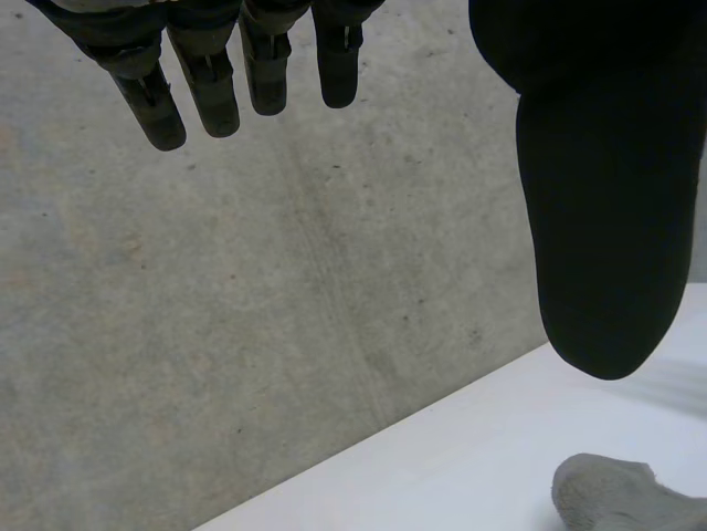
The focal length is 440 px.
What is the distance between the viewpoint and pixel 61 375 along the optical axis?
1.890ft

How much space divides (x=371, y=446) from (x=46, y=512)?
0.445m

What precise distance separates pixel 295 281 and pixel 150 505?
1.226 feet

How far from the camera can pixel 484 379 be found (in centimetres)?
75.0

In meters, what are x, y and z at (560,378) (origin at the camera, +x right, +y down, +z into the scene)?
(0.315, 0.168, 0.660)

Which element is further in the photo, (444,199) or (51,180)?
(444,199)

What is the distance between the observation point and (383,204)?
0.721 meters

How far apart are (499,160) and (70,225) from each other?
698 mm

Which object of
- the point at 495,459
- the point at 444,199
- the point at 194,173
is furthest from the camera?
the point at 444,199

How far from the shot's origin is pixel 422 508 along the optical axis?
498 mm

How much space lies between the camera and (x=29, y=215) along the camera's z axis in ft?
1.873

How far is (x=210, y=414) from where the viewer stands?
0.630 m

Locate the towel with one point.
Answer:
(624, 499)

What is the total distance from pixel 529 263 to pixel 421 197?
0.812 feet

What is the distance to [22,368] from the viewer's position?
563mm

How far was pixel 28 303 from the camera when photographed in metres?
0.567

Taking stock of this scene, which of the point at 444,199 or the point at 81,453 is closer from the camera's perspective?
the point at 81,453

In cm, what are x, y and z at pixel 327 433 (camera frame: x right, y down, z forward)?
(-4.2, 25.7, 68.0)
